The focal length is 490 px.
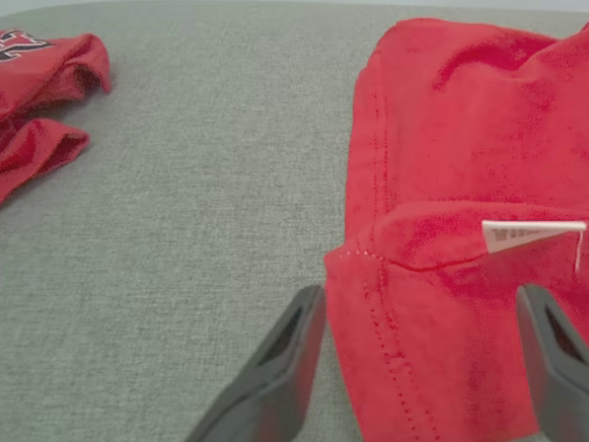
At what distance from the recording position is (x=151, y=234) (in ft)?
0.659

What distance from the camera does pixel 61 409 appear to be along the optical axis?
159 mm

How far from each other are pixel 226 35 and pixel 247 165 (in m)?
0.141

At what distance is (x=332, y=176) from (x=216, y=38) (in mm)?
158

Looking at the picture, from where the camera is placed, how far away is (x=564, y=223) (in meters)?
0.127

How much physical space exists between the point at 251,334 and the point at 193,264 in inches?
1.50

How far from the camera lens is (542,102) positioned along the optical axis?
203 mm

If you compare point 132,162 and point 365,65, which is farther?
point 365,65

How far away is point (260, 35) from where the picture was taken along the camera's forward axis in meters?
0.322

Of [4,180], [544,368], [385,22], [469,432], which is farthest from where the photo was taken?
[385,22]

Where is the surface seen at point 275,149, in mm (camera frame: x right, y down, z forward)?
(-8, -32, 227)

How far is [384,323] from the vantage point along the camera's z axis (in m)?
0.131

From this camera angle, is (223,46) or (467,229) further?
(223,46)

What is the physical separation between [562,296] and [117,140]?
20.4 centimetres

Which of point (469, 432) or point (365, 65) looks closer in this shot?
point (469, 432)

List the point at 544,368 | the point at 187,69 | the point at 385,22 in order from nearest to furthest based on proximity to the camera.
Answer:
the point at 544,368
the point at 187,69
the point at 385,22

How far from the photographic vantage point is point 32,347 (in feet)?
0.575

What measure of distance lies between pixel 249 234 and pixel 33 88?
0.121 m

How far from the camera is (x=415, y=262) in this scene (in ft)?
0.455

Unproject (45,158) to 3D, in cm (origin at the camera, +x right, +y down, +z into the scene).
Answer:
(-10.0, -2.5, 22.7)

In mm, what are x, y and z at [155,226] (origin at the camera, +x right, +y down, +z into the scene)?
(-52, 3, 204)

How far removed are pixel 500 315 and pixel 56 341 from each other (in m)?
0.142

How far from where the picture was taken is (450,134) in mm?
194
